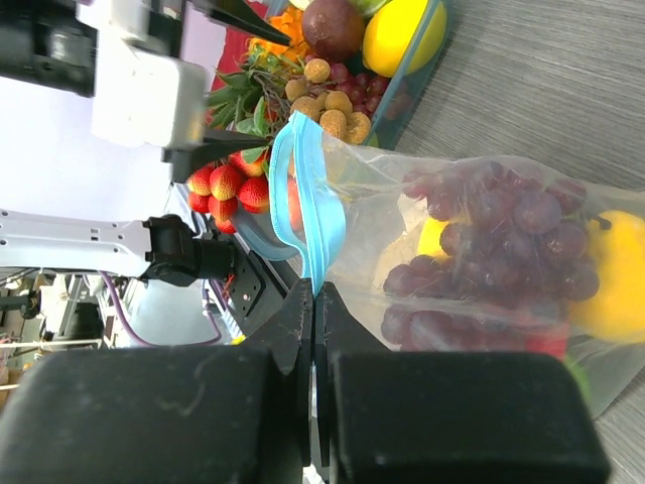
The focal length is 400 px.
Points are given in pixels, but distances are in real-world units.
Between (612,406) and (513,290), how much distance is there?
109 millimetres

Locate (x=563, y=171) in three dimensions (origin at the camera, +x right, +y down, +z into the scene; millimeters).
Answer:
(187, -55, 306)

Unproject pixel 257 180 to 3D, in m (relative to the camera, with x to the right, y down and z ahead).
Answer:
(-0.077, -0.070, 0.459)

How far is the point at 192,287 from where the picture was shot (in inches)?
28.54

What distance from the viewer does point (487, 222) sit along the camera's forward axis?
275 millimetres

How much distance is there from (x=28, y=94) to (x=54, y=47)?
0.507 meters

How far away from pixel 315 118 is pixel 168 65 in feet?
0.546

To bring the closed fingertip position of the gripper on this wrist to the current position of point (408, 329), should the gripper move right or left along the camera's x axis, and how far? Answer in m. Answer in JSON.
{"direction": "right", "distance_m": 0.058}

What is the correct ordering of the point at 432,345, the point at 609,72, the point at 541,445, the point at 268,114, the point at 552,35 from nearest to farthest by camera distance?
the point at 541,445
the point at 432,345
the point at 609,72
the point at 552,35
the point at 268,114

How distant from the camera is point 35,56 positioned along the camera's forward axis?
0.221m

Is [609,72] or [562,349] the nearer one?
[562,349]

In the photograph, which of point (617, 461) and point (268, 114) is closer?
point (617, 461)

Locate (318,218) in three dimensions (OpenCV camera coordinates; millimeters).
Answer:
(-2, -8, 135)

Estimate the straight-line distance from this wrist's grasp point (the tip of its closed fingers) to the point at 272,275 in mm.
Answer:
427

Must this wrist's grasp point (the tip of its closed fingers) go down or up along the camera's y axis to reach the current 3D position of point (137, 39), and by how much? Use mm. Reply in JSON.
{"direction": "up", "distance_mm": 109}

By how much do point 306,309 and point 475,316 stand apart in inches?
7.43

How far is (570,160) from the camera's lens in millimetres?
303

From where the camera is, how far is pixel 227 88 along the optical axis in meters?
0.448

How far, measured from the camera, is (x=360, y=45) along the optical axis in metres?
0.389

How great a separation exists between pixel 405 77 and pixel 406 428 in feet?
1.290

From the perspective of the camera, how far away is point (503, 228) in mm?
272

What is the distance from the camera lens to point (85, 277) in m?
1.165

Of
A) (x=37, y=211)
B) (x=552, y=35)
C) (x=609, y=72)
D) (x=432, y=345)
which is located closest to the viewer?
(x=432, y=345)

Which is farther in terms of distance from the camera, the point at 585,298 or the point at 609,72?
the point at 609,72

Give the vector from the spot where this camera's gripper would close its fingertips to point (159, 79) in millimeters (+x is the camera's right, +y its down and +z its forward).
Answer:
(-71, -91, 26)

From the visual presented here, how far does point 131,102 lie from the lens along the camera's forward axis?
0.182 metres

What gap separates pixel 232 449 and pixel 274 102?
38.8cm
